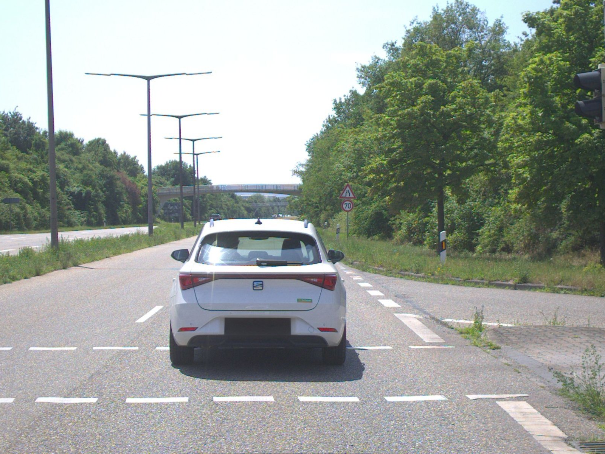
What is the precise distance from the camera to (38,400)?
10327 millimetres

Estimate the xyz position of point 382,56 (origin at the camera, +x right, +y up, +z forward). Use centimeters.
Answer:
(490, 1032, 7894)

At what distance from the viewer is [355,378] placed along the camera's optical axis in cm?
1195

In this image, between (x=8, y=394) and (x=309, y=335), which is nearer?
(x=8, y=394)

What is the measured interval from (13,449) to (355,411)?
2.88 meters

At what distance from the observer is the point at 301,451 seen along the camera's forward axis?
8277 millimetres

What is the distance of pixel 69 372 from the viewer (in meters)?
12.1

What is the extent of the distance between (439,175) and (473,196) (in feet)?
6.28

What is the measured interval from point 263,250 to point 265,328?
0.74 metres

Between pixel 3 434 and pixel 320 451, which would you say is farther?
pixel 3 434

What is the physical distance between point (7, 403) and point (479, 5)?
69586mm

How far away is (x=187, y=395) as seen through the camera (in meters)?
10.8

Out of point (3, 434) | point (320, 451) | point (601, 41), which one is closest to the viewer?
point (320, 451)

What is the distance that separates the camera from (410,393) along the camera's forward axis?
10.9 m

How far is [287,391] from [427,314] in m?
8.15

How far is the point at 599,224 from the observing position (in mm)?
32581

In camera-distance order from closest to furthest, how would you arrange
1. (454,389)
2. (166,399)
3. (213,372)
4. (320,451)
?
(320,451), (166,399), (454,389), (213,372)

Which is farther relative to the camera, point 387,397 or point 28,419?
point 387,397

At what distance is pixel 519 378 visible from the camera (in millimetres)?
11987

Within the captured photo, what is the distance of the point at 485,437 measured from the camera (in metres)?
8.86

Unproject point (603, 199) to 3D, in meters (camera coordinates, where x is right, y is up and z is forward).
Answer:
(7.66, 0.70, 33.03)

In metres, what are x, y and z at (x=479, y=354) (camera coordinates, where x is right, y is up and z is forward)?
(1.89, -1.35, 13.87)

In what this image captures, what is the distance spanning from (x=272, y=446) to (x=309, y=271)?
132 inches
